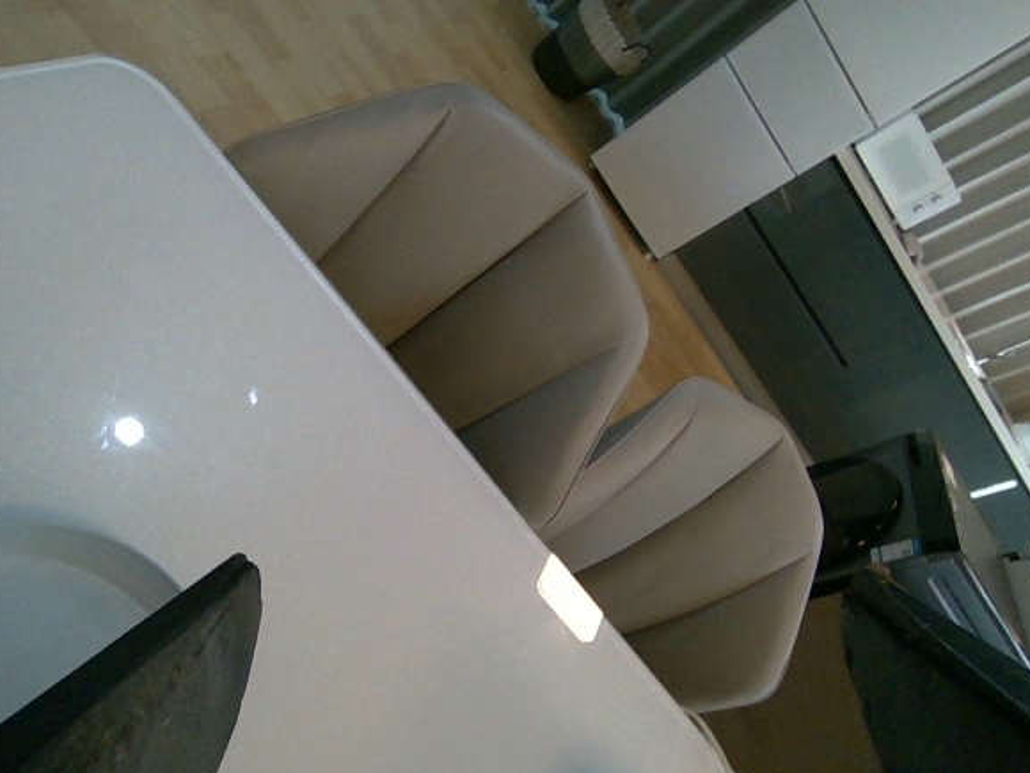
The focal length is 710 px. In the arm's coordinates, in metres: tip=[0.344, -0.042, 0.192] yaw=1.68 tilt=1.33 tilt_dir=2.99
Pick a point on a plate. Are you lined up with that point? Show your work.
Plate: at (20, 603)
Going straight down, the gripper lands: left of the image
Error right in the image ≈ 0.011 m
Error up in the image ≈ 0.116 m
Image right, in the arm's axes = (cos(yaw), sin(yaw)) = (cos(1.68), sin(1.68)) = (-0.109, 0.994)
Image up, in the arm's axes = (-sin(yaw), cos(yaw)) = (-0.994, -0.109)
Move = error right × image right + error up × image up = 0.011 × (-0.109, 0.994) + 0.116 × (-0.994, -0.109) = (-0.117, -0.002) m
New position = tip + move = (0.344, -0.042) + (-0.117, -0.002) = (0.227, -0.044) m
Distance to move = √((-0.117)² + (-0.002)²) = 0.117 m
Lined up (within 0.02 m)? 0.117 ≥ 0.02, so no
